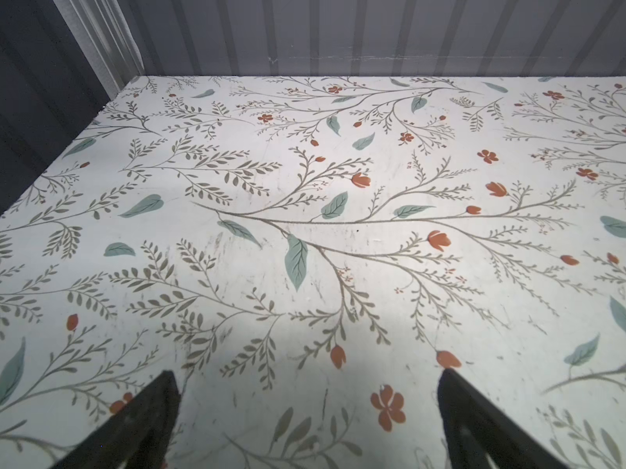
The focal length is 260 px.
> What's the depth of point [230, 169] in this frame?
roughly 23.0 cm
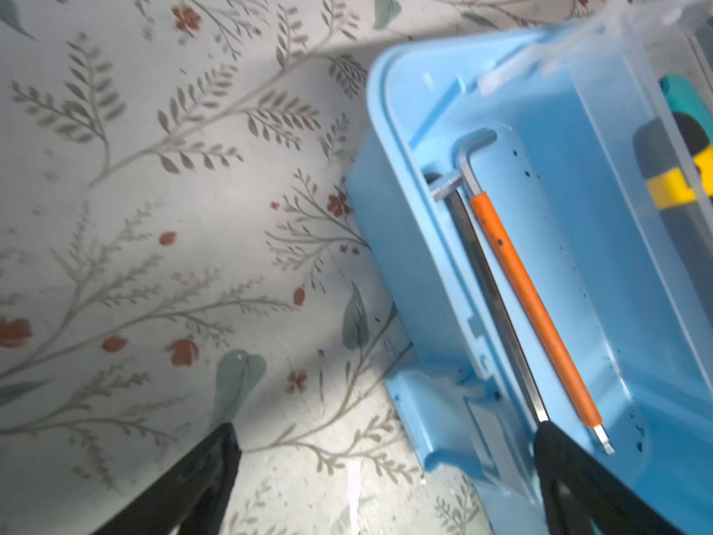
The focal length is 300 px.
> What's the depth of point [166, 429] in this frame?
roughly 13.1 cm
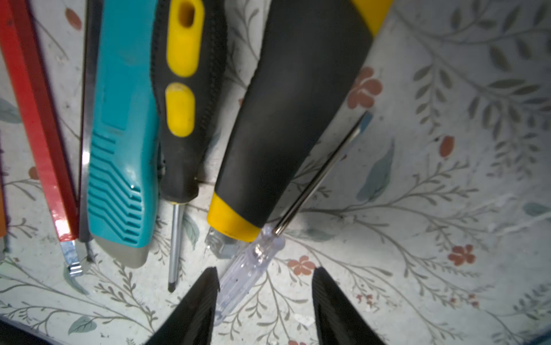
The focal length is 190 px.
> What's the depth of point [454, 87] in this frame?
roughly 8.1 cm
